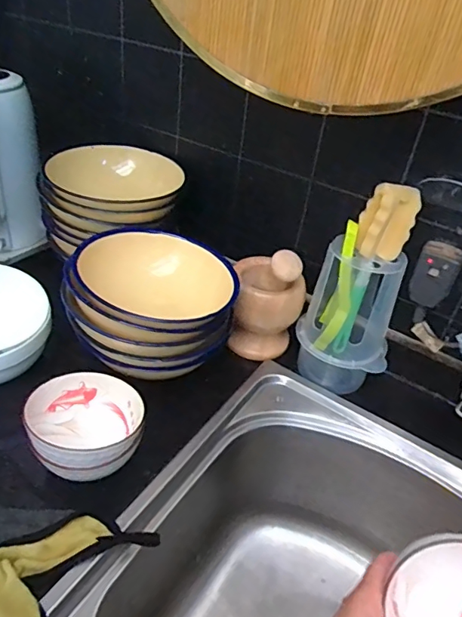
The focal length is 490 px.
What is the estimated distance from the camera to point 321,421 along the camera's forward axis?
598mm

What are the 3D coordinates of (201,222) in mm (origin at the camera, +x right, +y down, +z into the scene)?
(-45, -129, 719)

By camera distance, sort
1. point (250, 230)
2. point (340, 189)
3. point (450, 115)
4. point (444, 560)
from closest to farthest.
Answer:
point (444, 560)
point (450, 115)
point (340, 189)
point (250, 230)

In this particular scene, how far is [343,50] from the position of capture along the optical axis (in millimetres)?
415

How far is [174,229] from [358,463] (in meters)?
0.41

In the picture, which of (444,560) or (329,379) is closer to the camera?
(444,560)

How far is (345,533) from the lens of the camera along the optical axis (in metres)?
0.64

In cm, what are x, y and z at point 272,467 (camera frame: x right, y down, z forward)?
(5.1, 19.5, 61.1)

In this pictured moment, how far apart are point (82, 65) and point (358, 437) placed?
0.70m

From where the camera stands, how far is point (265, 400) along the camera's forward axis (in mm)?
610

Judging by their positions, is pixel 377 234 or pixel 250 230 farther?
pixel 250 230

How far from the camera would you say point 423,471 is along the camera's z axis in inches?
22.51

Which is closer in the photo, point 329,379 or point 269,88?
point 269,88

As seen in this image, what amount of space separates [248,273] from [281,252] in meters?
0.09

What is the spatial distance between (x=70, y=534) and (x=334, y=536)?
362 millimetres

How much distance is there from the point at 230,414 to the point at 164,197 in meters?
0.29

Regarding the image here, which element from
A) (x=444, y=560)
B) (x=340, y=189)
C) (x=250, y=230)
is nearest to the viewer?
(x=444, y=560)

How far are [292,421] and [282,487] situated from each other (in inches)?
3.98

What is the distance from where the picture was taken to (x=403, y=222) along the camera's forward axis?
53.1cm

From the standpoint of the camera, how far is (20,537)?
43.1 centimetres

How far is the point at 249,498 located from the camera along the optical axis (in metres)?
0.62

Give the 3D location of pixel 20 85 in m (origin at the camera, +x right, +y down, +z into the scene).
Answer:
(-0.306, -0.323, 0.678)

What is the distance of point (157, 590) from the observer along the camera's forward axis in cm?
54.2
